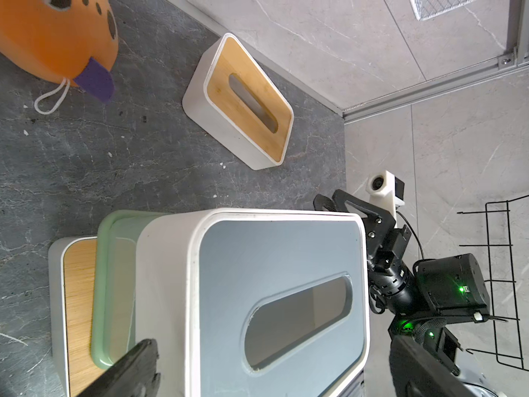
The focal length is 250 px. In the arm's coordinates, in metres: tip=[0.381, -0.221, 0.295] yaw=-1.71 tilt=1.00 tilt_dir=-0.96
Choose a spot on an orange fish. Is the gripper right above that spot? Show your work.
Orange fish: pixel (57, 38)
Where the gripper would land: (227, 338)
Offset right in the picture ≈ -0.056 m
Offset up in the picture ≈ 0.199 m
Picture right, in the arm's axes = (cos(yaw), sin(yaw)) = (cos(-1.71), sin(-1.71)) = (-0.139, -0.990)
Picture up, in the arm's axes = (-sin(yaw), cos(yaw)) = (0.990, -0.139)
Move = offset right × picture right + offset up × picture up = -0.056 × (-0.139, -0.990) + 0.199 × (0.990, -0.139) = (0.205, 0.028) m
New position = tip + move = (0.381, -0.221) + (0.205, 0.028) = (0.586, -0.193) m
Distance to move = √(0.205² + 0.028²) = 0.207 m
Lined up (within 0.02 m)? 0.207 ≥ 0.02, so no
